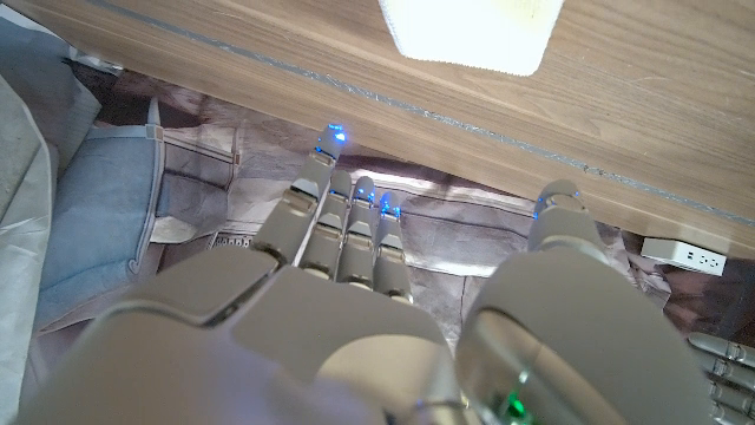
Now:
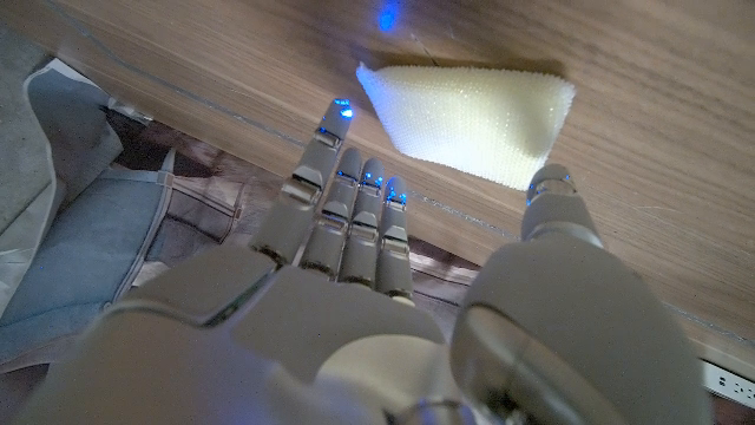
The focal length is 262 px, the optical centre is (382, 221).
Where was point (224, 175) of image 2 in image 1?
[214, 121]
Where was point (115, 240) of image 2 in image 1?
[121, 200]
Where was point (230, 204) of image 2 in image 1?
[227, 151]
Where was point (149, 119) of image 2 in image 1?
[118, 68]
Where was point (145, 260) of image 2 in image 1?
[156, 216]
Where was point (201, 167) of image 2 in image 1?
[187, 115]
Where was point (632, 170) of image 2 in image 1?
[628, 39]
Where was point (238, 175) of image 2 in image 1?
[229, 119]
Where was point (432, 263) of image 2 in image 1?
[431, 186]
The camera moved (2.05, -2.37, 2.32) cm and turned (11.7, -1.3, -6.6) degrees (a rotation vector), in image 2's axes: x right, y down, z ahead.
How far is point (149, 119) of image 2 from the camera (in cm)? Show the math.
In image 1: (118, 68)
Lens distortion: small, but non-square pixels can throw off triangulation
Depth ≈ 58.7 cm
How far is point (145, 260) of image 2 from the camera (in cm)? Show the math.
In image 1: (156, 216)
Lens distortion: small
With the camera's turn undone = (156, 216) rotated by (-11.7, 1.3, 6.6) degrees = (164, 244)
Disparity in x = 164 - 145 = 19 px
Pixels from centre = 164 - 382 = -218 px
Depth = (focal length * move right - pixels from centre * move ahead) / disparity = (262 * 2.05 - (-218) * 2.32) / 19 = (537.1 - (-505.76)) / 19 = 1042.86 / 19 = 54.9 cm
